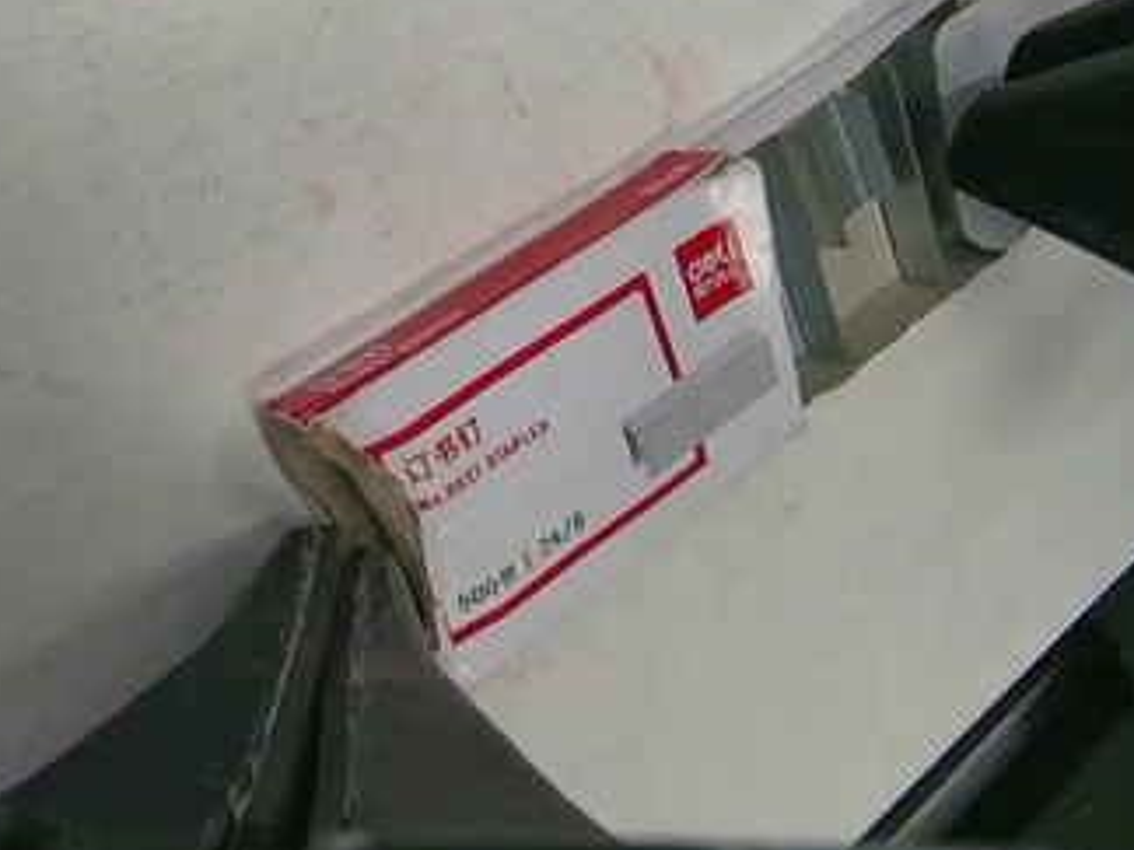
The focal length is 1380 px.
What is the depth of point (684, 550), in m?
0.187
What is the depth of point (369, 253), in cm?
15.3
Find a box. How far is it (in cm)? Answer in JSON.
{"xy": [537, 418], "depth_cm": 15.4}
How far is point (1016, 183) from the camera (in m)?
0.182
